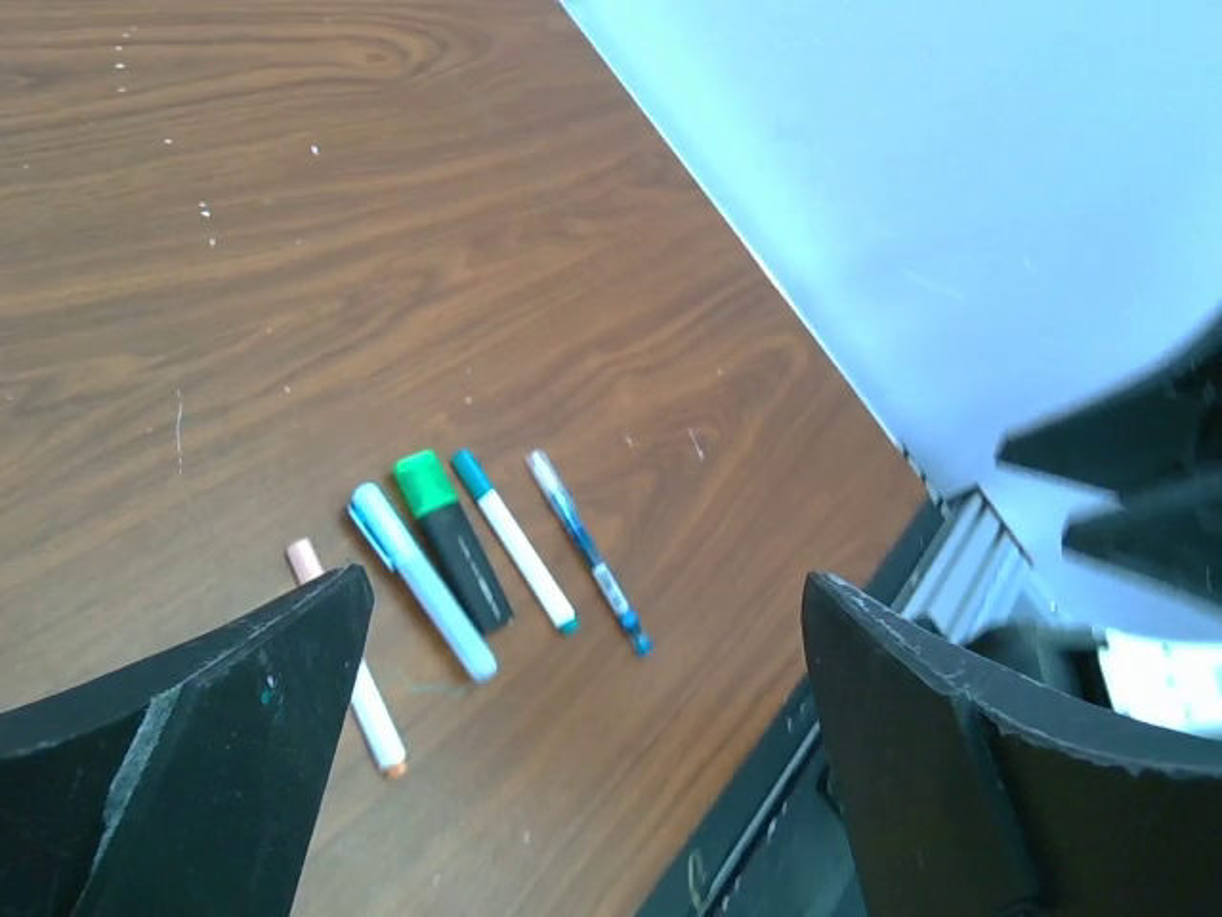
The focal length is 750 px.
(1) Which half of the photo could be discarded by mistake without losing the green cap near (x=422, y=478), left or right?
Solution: right
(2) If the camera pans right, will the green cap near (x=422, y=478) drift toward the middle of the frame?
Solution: no
